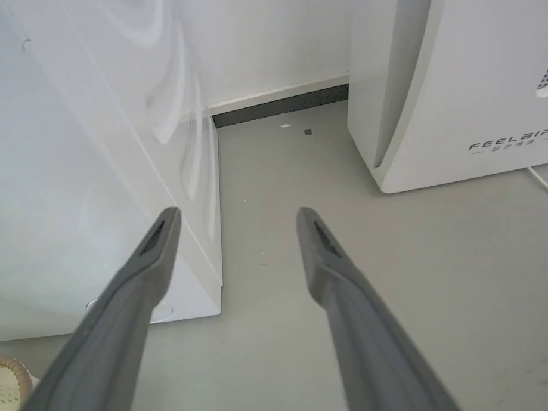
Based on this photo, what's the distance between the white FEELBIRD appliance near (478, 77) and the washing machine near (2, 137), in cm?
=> 47.6 centimeters
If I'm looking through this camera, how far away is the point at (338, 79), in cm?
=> 72.0 centimeters
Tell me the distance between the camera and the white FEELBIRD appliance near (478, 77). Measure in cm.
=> 37.1 centimeters
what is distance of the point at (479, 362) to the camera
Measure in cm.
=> 38.7 centimeters
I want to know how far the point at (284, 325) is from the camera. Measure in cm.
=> 44.3 centimeters
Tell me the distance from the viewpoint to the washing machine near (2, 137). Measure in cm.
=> 16.1 centimeters
